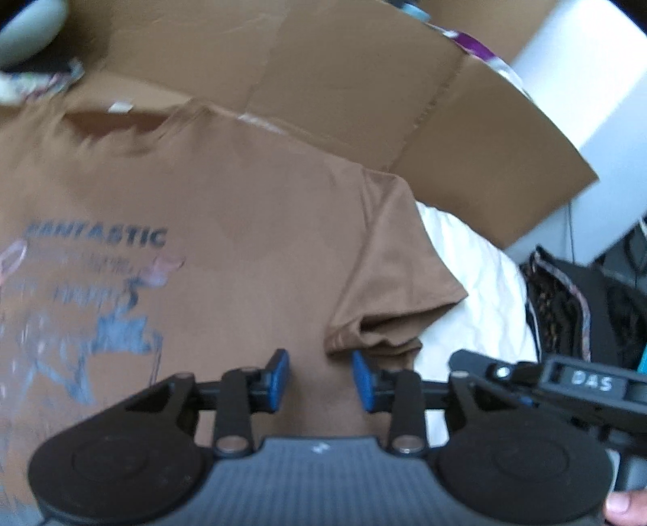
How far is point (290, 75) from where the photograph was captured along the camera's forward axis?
313 millimetres

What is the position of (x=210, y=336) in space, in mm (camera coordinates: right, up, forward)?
(-61, -31, 158)

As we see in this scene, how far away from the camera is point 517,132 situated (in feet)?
0.88

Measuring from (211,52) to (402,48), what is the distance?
0.816 feet

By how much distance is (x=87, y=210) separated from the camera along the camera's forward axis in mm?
160

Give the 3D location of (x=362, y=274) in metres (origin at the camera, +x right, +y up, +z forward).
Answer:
(0.031, 0.005, 0.220)

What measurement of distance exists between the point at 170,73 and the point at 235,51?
115mm

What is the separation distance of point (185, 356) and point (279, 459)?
11.2 cm

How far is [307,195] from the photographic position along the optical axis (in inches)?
10.25

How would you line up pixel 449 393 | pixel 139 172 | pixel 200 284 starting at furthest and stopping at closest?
pixel 139 172, pixel 200 284, pixel 449 393

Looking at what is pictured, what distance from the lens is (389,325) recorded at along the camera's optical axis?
0.20 m

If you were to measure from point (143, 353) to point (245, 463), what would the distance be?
0.12 metres

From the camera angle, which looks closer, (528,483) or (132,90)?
(528,483)

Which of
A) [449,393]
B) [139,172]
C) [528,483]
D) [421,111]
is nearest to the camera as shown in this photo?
[528,483]

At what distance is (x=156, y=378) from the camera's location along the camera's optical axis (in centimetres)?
13.2

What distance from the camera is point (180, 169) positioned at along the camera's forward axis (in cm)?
21.9

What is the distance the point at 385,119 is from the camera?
329mm

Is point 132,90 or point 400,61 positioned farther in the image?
point 132,90

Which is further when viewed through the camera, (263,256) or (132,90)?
(132,90)

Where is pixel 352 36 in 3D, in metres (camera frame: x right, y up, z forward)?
(0.037, 0.284, 0.261)

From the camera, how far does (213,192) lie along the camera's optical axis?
0.22 metres

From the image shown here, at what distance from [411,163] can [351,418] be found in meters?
0.33

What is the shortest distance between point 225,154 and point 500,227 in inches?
15.35
